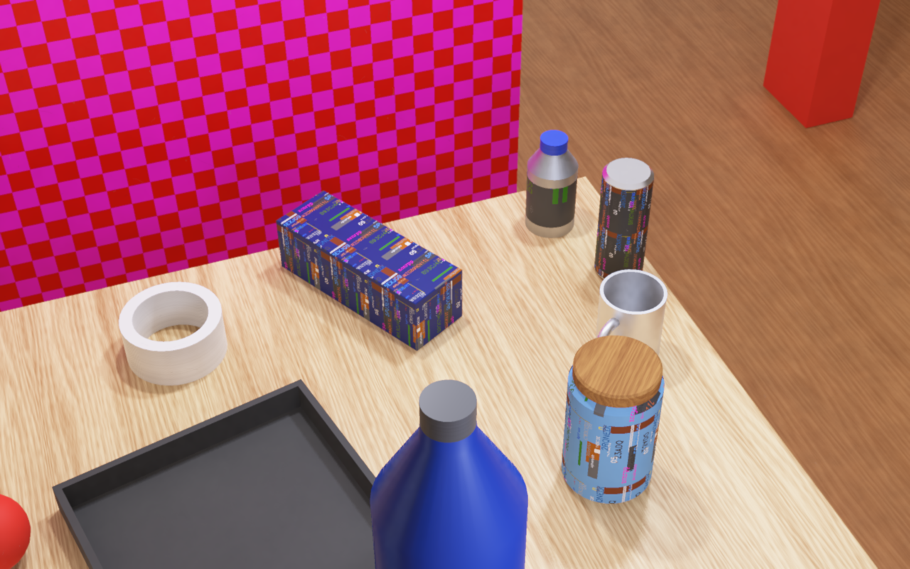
Find the distance between the point at (151, 25) and the camera.
4.8 ft

Need depth of the tray at (230, 495) from the camera.
3.8 ft

By how much does the camera's distance to the point at (453, 173) exceed its distance to the can at (623, 216)?
1.4 ft

